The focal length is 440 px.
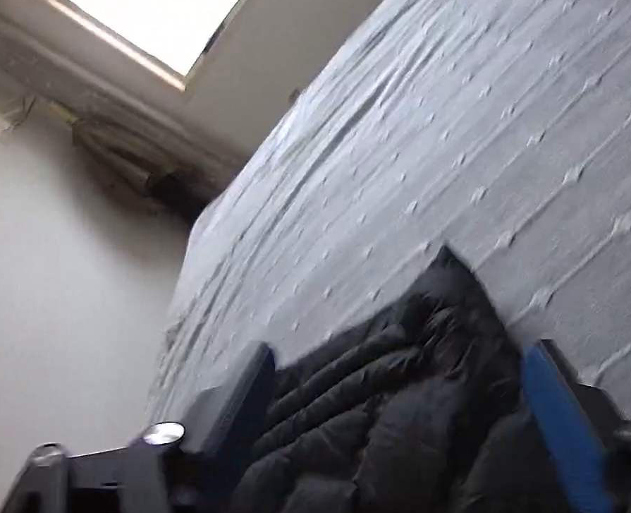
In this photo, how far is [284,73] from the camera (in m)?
2.388

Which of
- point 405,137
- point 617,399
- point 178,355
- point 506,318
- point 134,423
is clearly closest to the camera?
point 617,399

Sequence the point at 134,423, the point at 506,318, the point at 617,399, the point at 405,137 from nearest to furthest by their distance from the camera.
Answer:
the point at 617,399, the point at 506,318, the point at 405,137, the point at 134,423

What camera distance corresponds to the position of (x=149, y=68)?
7.710 feet

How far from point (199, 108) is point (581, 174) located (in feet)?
8.410

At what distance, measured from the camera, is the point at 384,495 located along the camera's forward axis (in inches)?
8.99

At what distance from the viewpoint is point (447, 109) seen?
51.6cm

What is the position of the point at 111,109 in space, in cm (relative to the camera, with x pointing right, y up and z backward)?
(-127.5, 84.6, -231.7)

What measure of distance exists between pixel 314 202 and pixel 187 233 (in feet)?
6.573

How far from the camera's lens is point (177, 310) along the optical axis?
1369 millimetres

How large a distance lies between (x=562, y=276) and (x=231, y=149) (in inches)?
101.95

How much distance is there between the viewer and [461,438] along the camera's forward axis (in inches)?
8.39

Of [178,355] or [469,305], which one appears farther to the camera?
[178,355]

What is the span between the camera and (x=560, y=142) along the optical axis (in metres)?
0.300

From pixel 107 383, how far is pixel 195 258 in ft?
2.373

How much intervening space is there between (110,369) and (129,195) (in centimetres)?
103.0

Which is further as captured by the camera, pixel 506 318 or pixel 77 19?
pixel 77 19

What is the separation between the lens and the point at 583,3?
1.144 ft

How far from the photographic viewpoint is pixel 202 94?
245.8cm

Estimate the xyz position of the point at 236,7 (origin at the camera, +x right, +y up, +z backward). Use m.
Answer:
(-0.519, 1.417, -2.191)

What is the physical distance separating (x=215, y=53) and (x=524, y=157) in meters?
2.414

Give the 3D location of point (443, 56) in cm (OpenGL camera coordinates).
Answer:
(19.7, 32.2, -61.7)

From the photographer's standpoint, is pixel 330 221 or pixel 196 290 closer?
pixel 330 221
